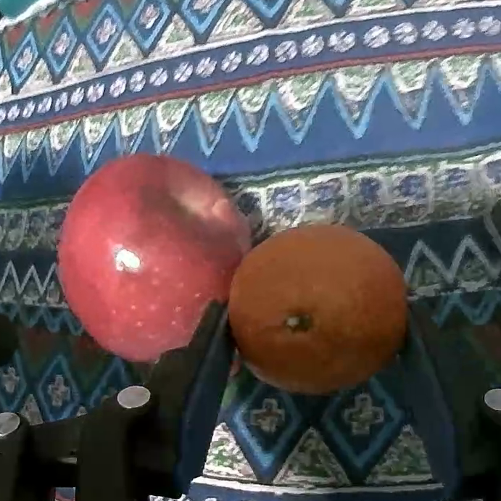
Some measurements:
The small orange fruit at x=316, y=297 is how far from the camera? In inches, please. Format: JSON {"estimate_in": 3.7}
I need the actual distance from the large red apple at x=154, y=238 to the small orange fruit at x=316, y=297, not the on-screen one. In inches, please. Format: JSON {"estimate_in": 2.5}
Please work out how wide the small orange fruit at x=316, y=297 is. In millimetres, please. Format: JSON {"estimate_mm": 41}
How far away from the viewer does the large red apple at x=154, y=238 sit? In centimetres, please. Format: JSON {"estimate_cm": 13.2}
